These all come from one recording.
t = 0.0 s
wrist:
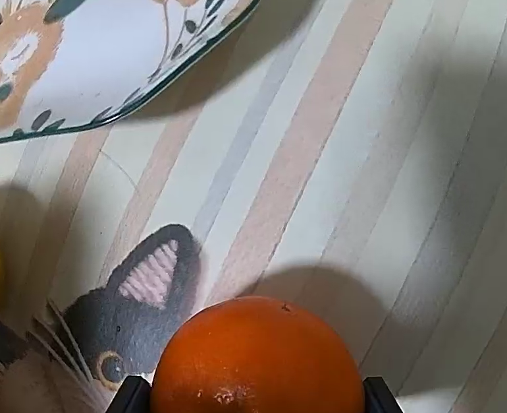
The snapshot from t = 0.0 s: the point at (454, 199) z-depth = 5.0 inches
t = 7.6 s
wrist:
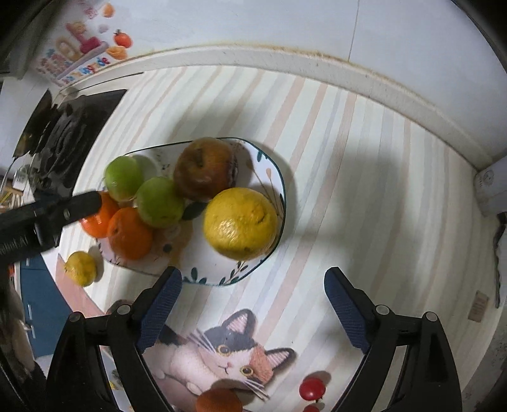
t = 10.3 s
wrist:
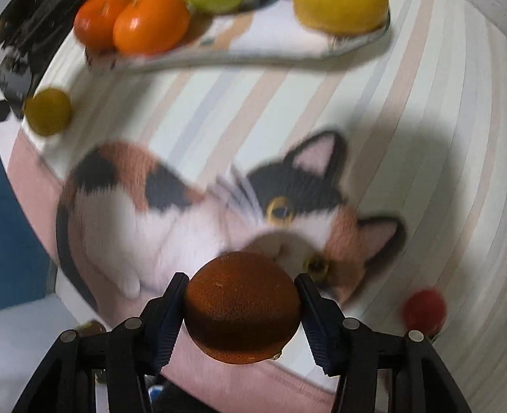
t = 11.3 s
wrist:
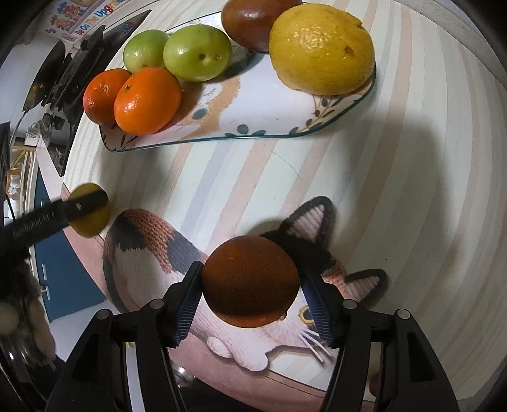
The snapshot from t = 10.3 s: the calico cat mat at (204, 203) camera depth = 5.9 inches
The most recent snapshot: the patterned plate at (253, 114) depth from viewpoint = 4.9 inches
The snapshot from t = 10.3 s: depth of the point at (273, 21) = 5.4 inches
